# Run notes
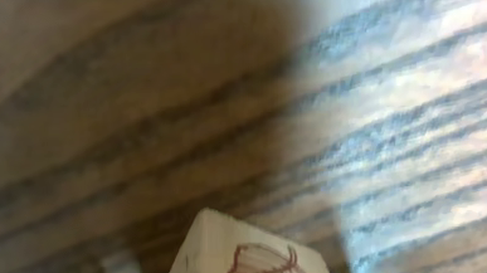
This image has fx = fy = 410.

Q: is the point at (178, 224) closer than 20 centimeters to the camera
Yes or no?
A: yes
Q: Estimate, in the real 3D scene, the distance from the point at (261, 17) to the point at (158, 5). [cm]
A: 1.8
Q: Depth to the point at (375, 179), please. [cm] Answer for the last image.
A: 8.6
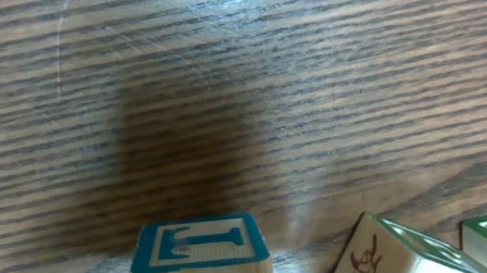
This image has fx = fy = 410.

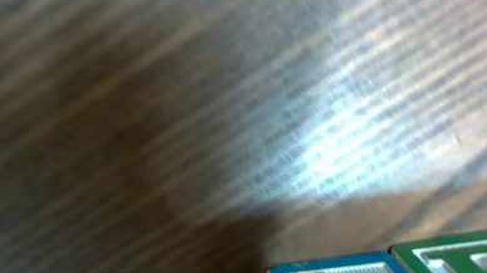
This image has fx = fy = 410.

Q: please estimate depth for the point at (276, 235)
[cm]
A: 8.9
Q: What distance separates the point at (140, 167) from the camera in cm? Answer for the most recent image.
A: 7.9
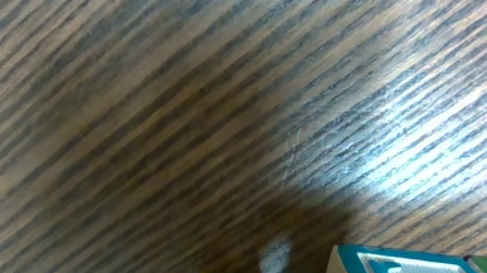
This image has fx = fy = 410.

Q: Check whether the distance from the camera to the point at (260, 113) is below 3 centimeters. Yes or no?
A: no
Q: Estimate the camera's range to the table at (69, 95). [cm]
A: 8.0
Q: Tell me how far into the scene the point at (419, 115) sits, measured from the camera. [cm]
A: 8.3
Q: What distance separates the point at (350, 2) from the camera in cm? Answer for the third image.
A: 7.7
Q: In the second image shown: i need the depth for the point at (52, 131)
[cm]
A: 10.1
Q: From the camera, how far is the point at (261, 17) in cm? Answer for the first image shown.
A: 7.6
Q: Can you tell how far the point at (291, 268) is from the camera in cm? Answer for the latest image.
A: 9.1
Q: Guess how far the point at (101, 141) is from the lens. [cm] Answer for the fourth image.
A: 8.3
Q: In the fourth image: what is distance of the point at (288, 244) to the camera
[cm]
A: 9.0
